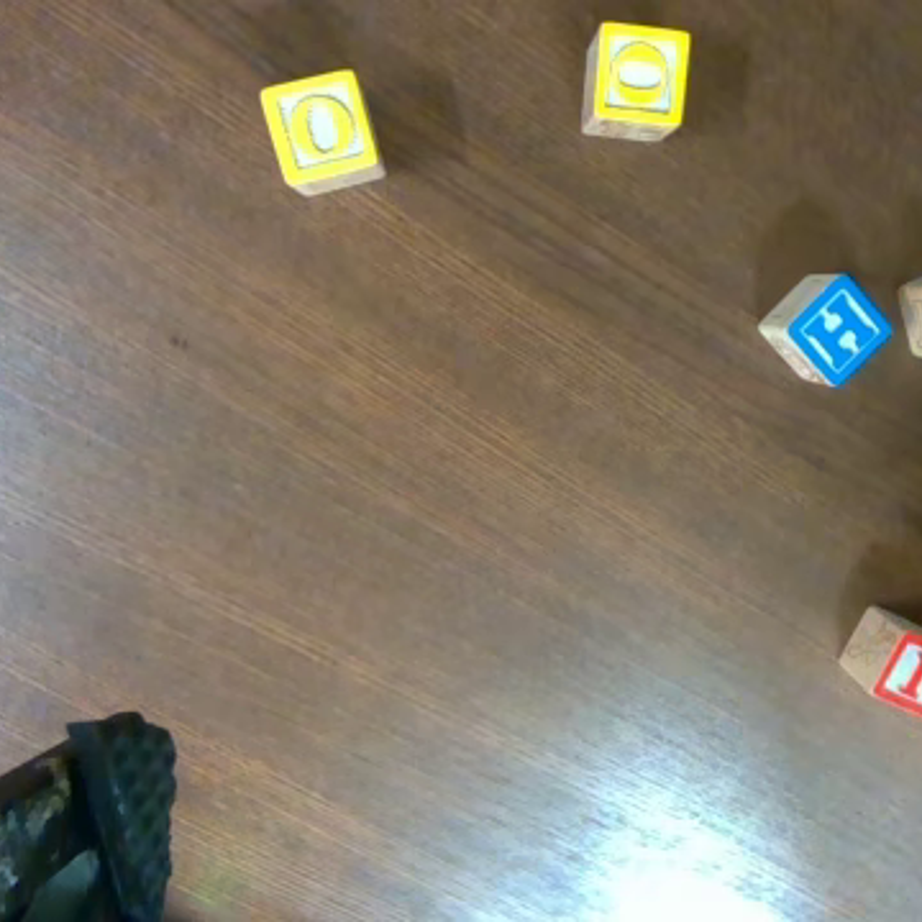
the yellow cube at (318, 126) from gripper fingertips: 23.3 cm
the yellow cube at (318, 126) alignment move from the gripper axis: left by 8.2 cm and up by 5.2 cm
